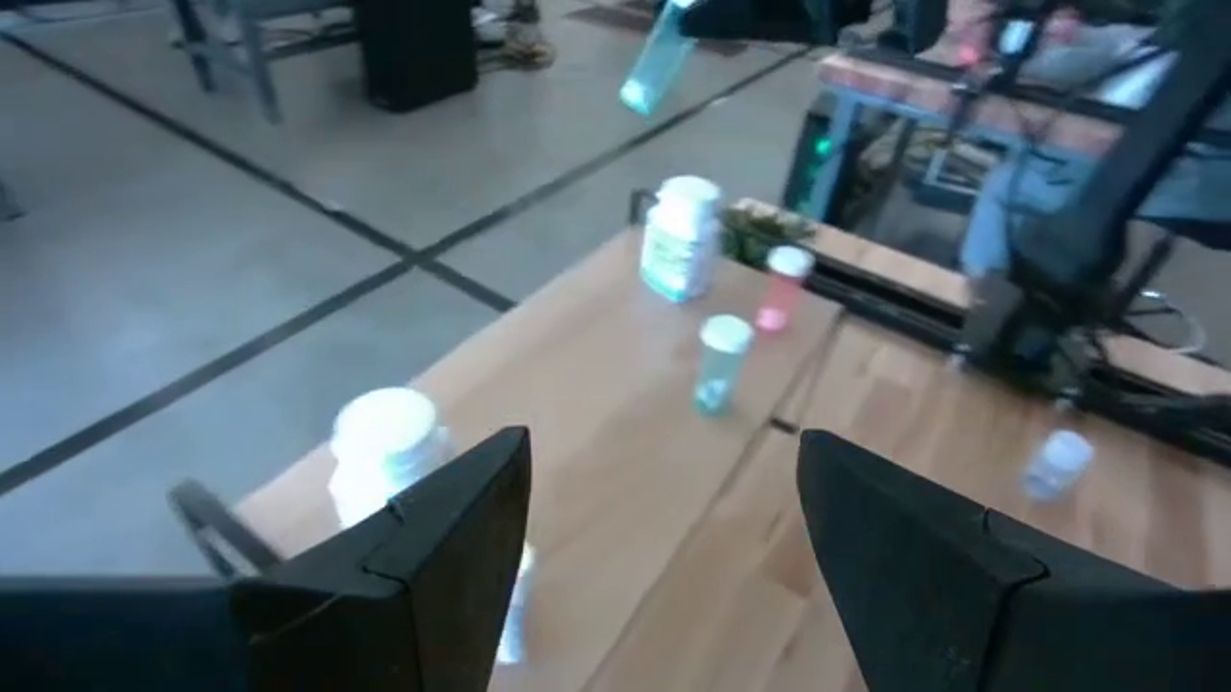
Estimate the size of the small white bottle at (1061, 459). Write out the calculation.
Actual size ≈ 7.0 cm
Edges: (1029, 497), (1081, 437)
Size in pixels = √((1081 − 1029)² + (497 − 437)²) = 79 px
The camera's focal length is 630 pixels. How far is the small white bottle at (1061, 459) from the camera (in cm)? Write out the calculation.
Distance from the camera = focal length × actual size / size in pixels = 630 × 7.0 / 79 = 55.8 cm
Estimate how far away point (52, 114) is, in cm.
268.0
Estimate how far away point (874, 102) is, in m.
1.52
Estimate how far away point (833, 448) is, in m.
0.10
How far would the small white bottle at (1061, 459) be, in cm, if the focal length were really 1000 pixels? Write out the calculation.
Distance from the camera = focal length × actual size / size in pixels = 1000 × 7.0 / 79 = 88.6 cm
